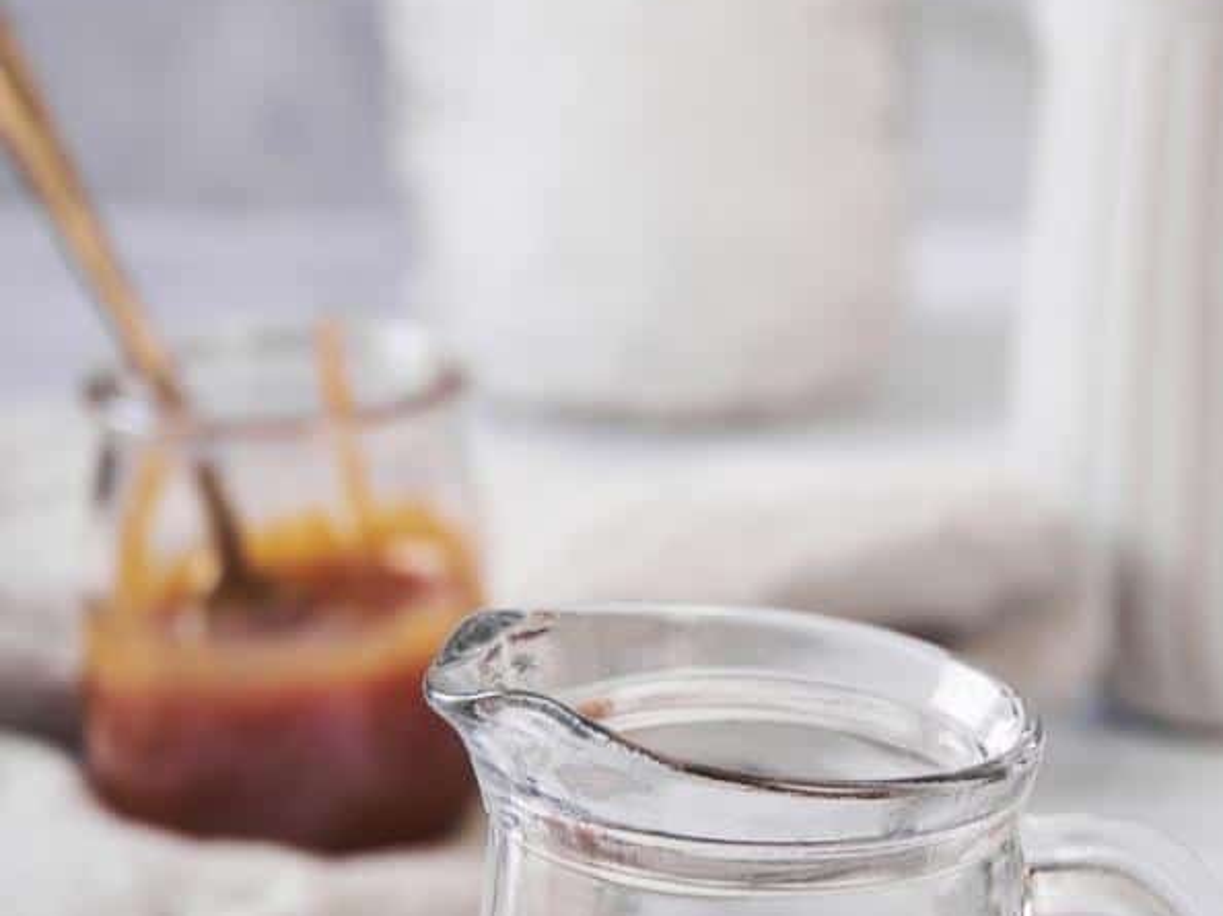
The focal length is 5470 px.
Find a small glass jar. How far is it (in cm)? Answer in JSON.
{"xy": [313, 610], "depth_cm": 85.2}
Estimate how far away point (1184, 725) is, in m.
0.950
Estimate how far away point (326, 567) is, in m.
0.862
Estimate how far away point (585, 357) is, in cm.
109.7
